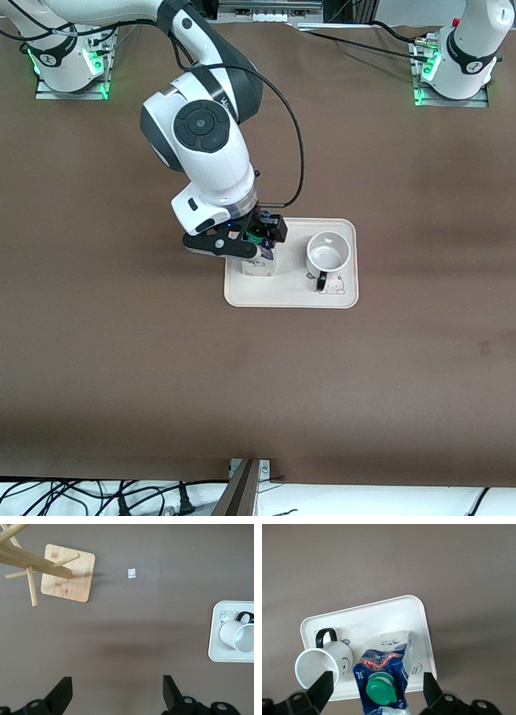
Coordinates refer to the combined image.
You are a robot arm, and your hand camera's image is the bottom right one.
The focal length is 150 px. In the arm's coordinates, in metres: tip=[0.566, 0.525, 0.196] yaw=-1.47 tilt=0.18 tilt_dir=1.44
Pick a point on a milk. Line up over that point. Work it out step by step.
Milk: pixel (387, 677)
Spot straight below the gripper: (380, 675)
Error right in the picture ≈ 0.007 m
Error up in the picture ≈ -0.003 m
Picture right, in the arm's axes = (cos(yaw), sin(yaw)) = (cos(-1.47), sin(-1.47)) = (0.101, -0.995)
Picture up, in the arm's axes = (-sin(yaw), cos(yaw)) = (0.995, 0.101)
Move = error right * picture right + error up * picture up = 0.007 * (0.101, -0.995) + (-0.003) * (0.995, 0.101) = (-0.002, -0.007) m
Goal = tip + move = (0.566, 0.525) + (-0.002, -0.007) = (0.564, 0.518) m
Distance to move = sqrt((-0.002)^2 + (-0.007)^2) = 0.007 m
Lined up before moving (within 0.02 m)? 0.007 < 0.02, so yes
